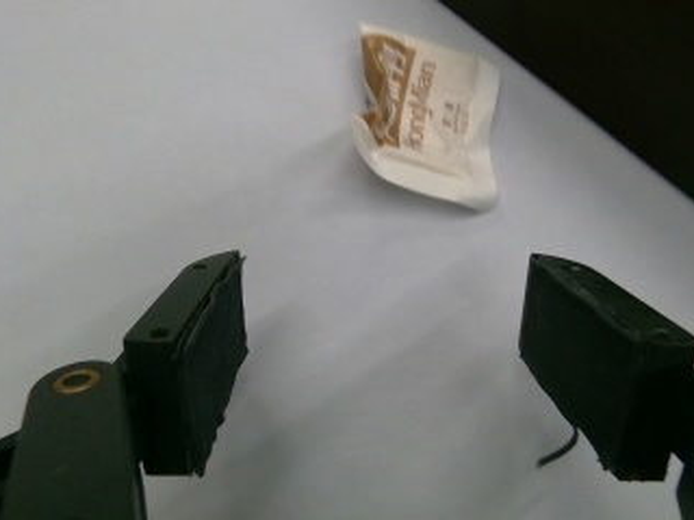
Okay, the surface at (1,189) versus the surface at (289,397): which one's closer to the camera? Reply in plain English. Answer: The nearer to the camera, of the surface at (1,189) and the surface at (289,397), is the surface at (289,397).
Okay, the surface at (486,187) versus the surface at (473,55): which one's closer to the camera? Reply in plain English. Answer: The nearer to the camera, of the surface at (486,187) and the surface at (473,55), is the surface at (486,187).
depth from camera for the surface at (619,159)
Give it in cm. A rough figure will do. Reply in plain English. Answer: The range from the camera to the surface at (619,159) is 15 cm.
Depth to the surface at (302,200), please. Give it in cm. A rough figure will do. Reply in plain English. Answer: Seen from the camera, the surface at (302,200) lies at a depth of 13 cm.
